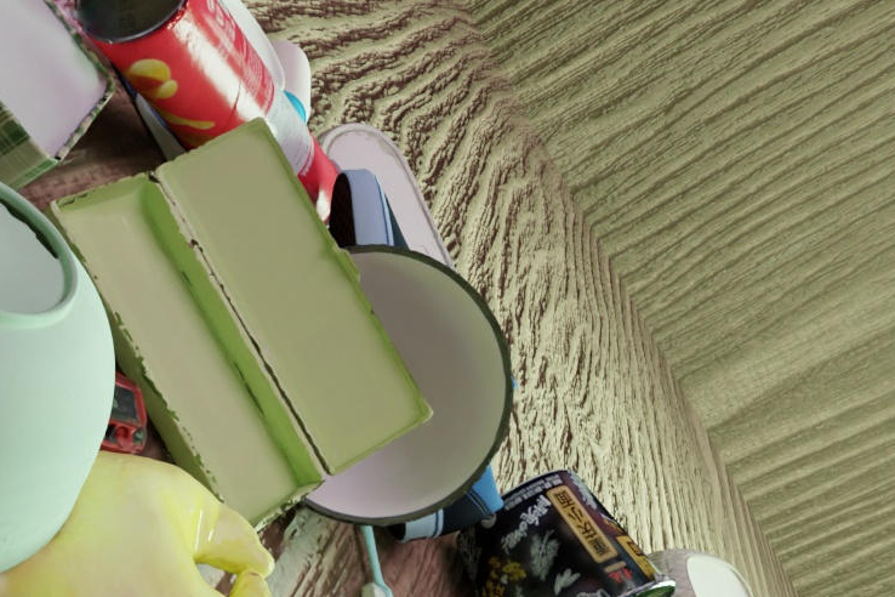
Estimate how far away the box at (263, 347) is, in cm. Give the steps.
Opposite edges: (134, 174), (315, 489)
Physical size across the line of sight ≈ 18.5 cm
Size in the image = √((315 - 134)² + (489 - 174)²) = 363 px
Focal length ≈ 1110 px
Distance from the camera = focal length · physical size / size in the image = 1110 · 18.5 / 363 = 56.6 cm
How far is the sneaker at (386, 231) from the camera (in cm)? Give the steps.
Opposite edges: (337, 178), (455, 532)
Physical size across the line of sight ≈ 24.4 cm
Size in the image = √((455 - 337)² + (532 - 178)²) = 373 px
Distance from the camera = focal length · physical size / size in the image = 1110 · 24.4 / 373 = 72.6 cm
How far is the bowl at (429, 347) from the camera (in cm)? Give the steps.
Opposite edges: (429, 256), (382, 526)
Physical size across the line of sight ≈ 15.6 cm
Size in the image = √((429 - 382)² + (526 - 256)²) = 274 px
Distance from the camera = focal length · physical size / size in the image = 1110 · 15.6 / 274 = 63.2 cm
